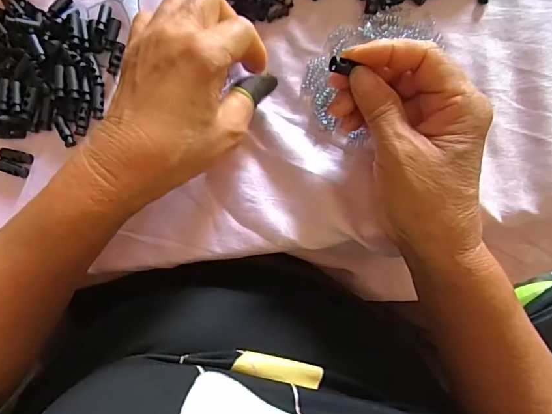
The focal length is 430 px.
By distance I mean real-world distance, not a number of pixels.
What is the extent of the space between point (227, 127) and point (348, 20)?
0.439 ft

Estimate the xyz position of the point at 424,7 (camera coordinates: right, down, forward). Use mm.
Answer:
(105, -142, 309)

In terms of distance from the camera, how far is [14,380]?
0.895 ft

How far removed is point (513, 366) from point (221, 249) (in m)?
0.198

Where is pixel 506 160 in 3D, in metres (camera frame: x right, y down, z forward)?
(0.154, -0.031, 0.292)

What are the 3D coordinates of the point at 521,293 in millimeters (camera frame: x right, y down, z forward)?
(348, 123, 615)

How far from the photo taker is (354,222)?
0.966ft

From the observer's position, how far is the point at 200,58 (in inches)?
9.18

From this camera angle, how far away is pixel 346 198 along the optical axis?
0.292 m

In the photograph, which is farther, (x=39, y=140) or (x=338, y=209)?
(x=39, y=140)

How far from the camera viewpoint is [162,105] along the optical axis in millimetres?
233

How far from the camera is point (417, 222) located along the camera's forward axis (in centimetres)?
24.3

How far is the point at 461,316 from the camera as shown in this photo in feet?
0.847

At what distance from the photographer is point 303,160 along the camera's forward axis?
30.0cm

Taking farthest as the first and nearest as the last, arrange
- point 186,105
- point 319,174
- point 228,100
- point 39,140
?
1. point 39,140
2. point 319,174
3. point 228,100
4. point 186,105

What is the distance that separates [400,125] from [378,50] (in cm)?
4.3

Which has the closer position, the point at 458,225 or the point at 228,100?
the point at 458,225

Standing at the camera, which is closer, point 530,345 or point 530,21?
point 530,345

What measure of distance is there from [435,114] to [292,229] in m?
0.118

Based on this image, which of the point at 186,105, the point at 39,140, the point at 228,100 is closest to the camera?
the point at 186,105

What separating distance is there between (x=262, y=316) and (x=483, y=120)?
0.195 meters

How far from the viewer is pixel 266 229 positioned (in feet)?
0.994

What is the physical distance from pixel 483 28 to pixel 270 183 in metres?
0.183
